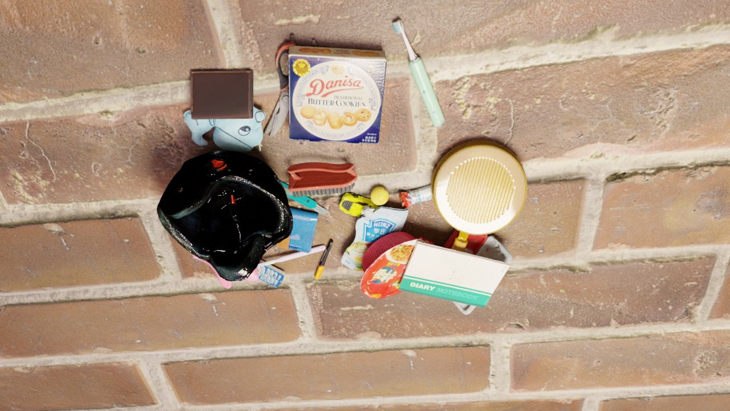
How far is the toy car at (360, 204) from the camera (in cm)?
116.6
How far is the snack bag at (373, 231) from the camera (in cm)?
119.0
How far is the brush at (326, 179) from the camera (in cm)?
110.7
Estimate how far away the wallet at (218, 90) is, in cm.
101.7
